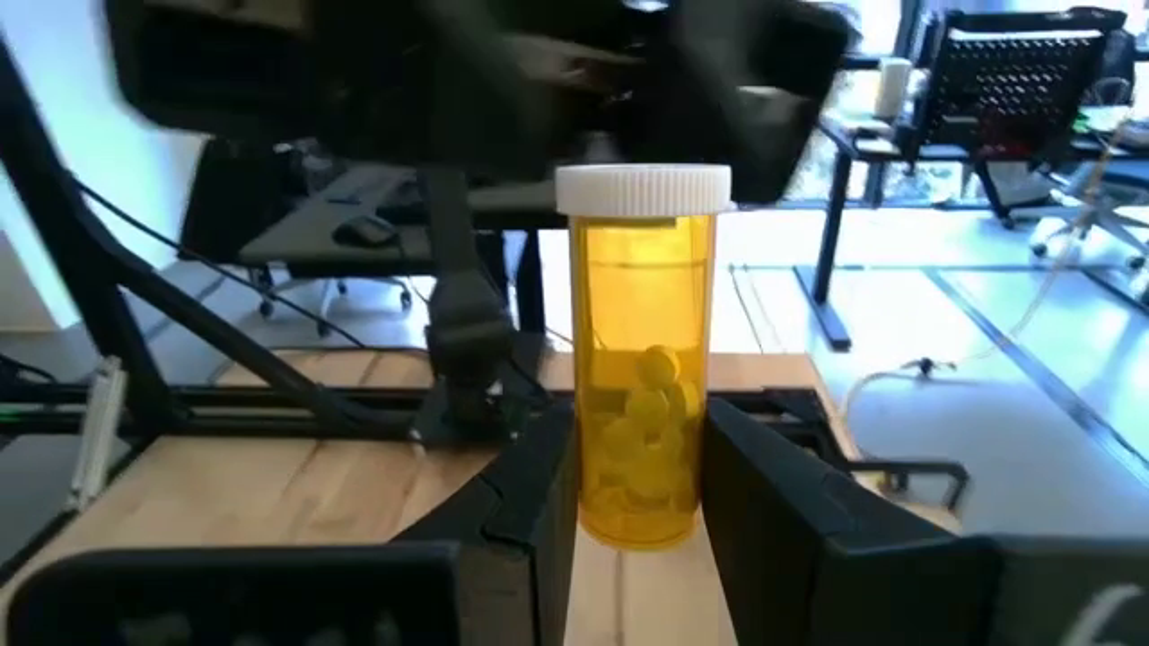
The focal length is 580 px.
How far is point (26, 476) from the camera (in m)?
0.60
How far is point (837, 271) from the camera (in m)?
2.96
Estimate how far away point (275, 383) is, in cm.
61.1
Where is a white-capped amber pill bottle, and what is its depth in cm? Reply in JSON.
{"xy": [641, 350], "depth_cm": 8.8}
